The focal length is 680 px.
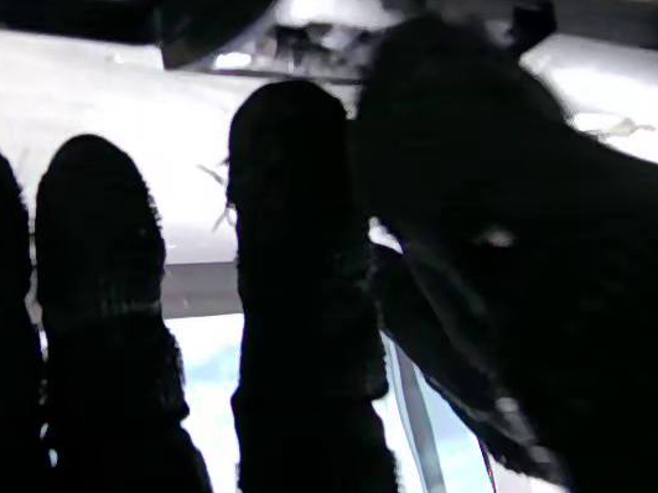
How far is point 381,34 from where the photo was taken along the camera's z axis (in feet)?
0.341

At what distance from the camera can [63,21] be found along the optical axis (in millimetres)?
89

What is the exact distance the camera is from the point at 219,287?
0.674 metres

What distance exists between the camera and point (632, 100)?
6.87 inches

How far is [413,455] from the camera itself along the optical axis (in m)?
0.917

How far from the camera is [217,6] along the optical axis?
9.0 centimetres
